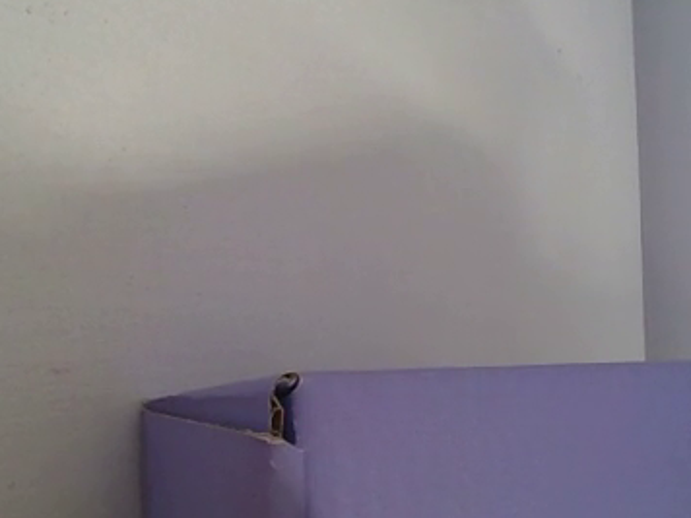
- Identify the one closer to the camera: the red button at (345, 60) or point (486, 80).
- red button not found
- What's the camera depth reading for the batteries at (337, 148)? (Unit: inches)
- not visible
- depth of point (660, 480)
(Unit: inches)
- 5.3 inches
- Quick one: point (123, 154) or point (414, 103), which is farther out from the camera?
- point (414, 103)
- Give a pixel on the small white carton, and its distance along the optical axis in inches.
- no small white carton in view
